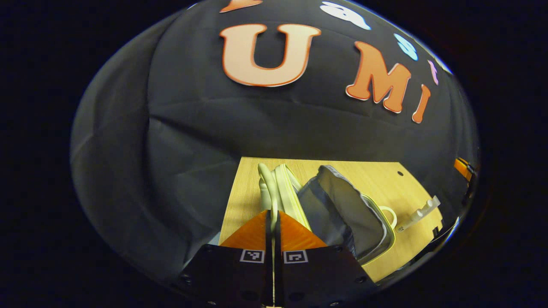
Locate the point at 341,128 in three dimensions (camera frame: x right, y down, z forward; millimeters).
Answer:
(294, -138, 525)

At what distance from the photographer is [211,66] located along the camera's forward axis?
336mm

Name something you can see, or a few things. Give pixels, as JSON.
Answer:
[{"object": "suitcase lid", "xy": [286, 188]}]

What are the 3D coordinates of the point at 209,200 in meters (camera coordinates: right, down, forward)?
(-0.362, 0.281, 0.675)

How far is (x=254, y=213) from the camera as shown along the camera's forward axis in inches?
13.83

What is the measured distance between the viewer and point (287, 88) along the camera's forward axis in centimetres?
42.2

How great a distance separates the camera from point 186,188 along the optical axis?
0.59 meters

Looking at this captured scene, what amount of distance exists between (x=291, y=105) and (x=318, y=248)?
0.50 meters

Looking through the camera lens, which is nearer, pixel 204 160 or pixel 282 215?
pixel 282 215

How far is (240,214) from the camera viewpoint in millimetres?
343

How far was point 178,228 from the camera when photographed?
0.60m

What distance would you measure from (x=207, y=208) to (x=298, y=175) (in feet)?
1.88

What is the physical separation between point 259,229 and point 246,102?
46.4 cm

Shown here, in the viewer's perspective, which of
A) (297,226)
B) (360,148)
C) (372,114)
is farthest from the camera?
(360,148)

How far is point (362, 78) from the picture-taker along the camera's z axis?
0.35 meters

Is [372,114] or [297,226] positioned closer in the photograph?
[297,226]

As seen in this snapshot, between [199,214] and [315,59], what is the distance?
103.3 cm

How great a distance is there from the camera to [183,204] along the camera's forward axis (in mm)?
604
